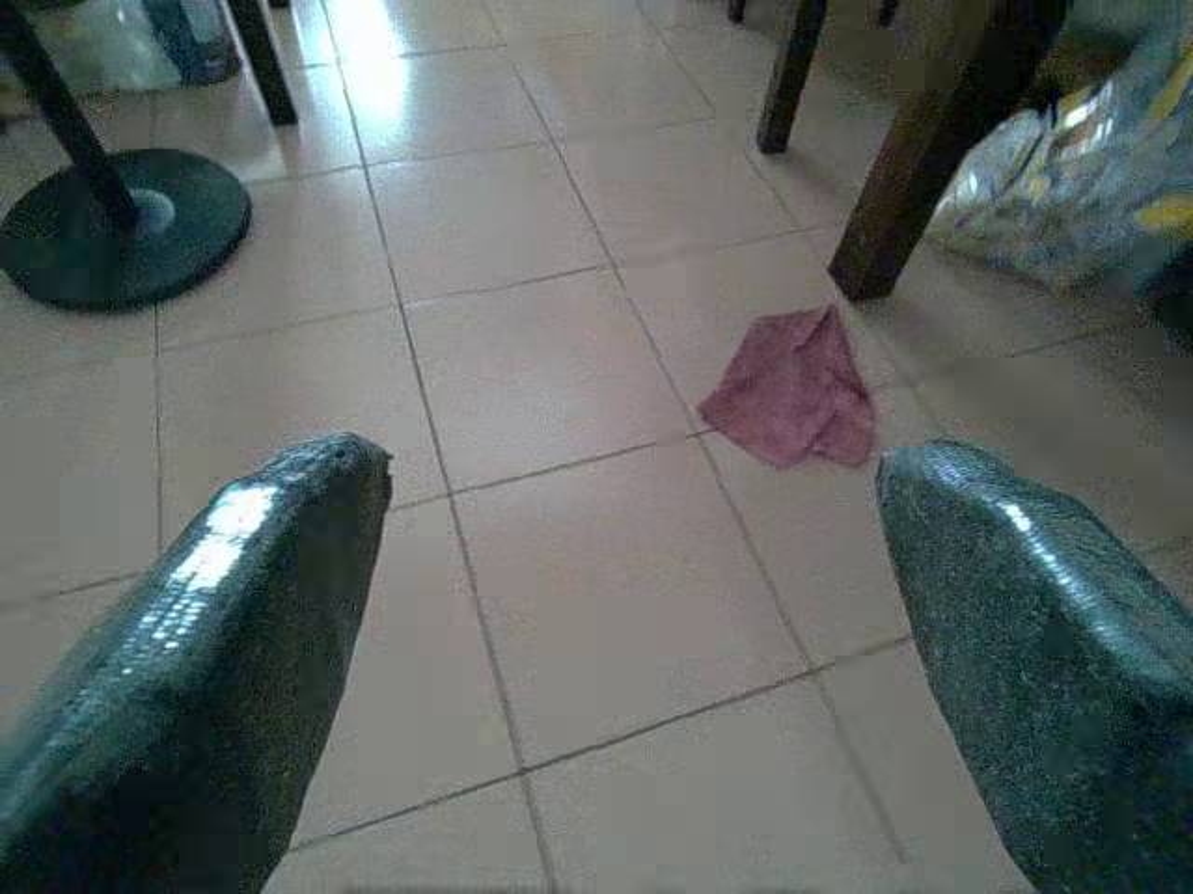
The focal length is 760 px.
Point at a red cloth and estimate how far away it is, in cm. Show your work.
Position in the image: (795, 390)
Edges: (700, 410), (863, 381)
Apparent size = √((863 − 700)² + (410 − 381)²) = 166 px
Actual size ≈ 20.9 cm
Depth = focal length × actual size ÷ apparent size = 760 × 20.9 ÷ 166 = 95.7 cm
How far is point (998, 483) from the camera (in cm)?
7.9
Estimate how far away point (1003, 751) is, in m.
0.072
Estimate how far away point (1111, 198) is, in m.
0.907
